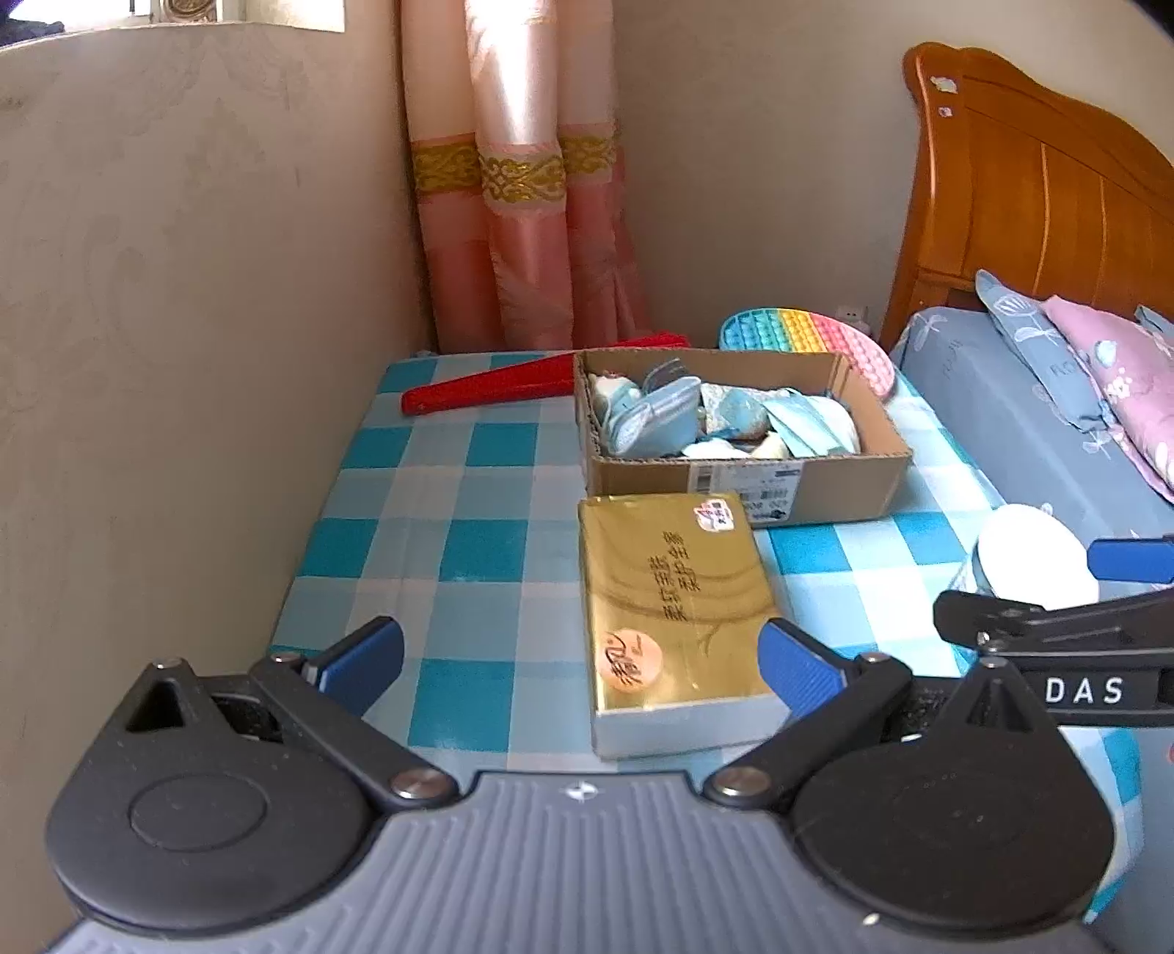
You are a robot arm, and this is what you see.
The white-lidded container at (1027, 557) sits 251 mm from the camera.
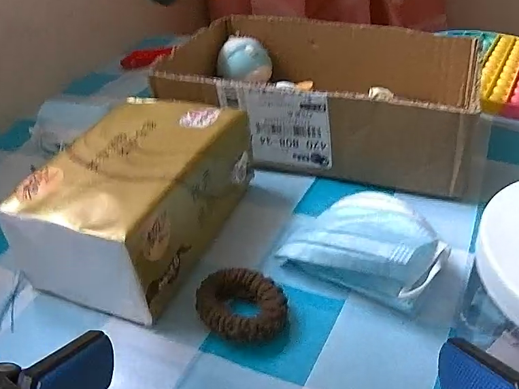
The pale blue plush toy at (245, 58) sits 409 mm from the camera.
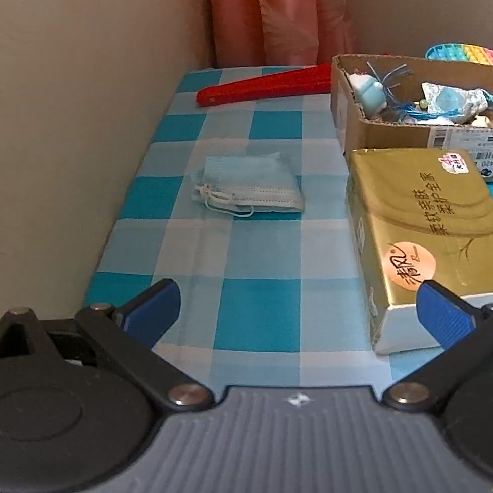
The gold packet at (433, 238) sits 208 mm from the camera.
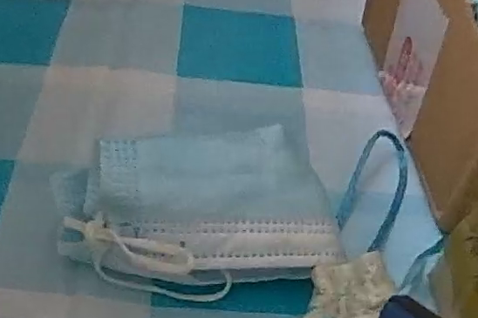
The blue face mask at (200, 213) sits 190 mm from the camera.
